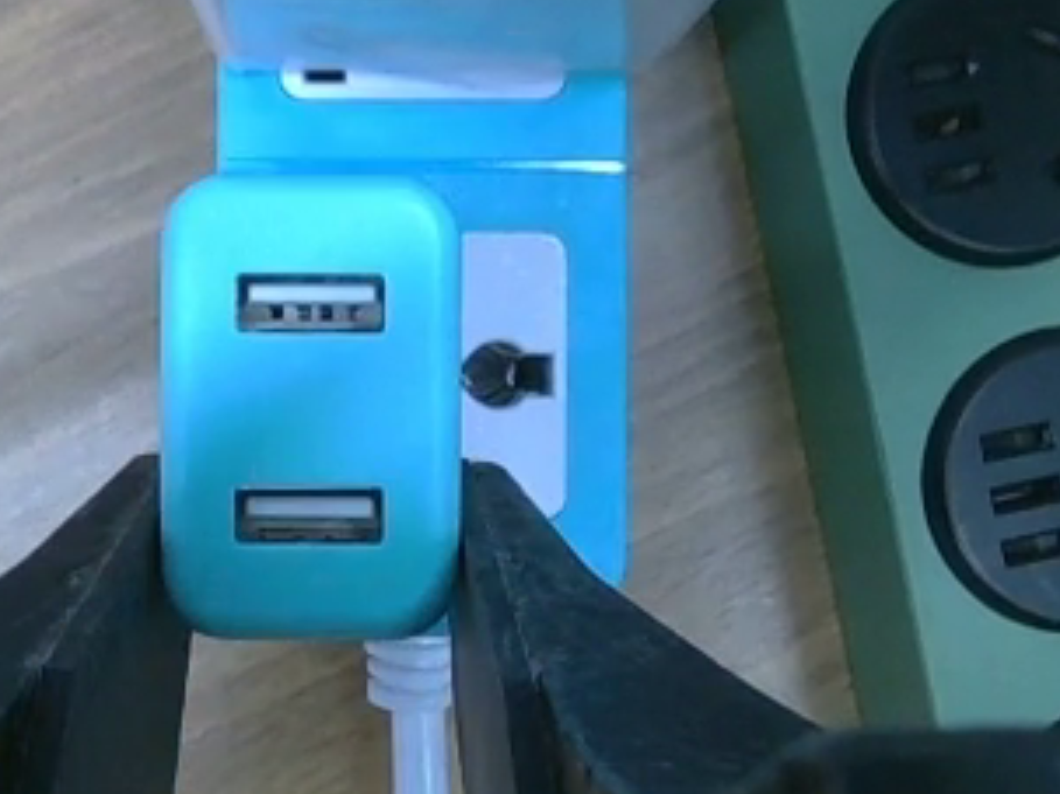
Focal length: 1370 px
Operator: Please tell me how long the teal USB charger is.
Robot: Around 3.9 centimetres
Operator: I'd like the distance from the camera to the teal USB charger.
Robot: Around 11.5 centimetres
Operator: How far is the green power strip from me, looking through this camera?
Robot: Around 16.1 centimetres
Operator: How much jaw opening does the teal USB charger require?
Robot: Around 2.5 centimetres
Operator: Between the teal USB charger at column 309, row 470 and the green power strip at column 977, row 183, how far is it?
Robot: Around 9.4 centimetres
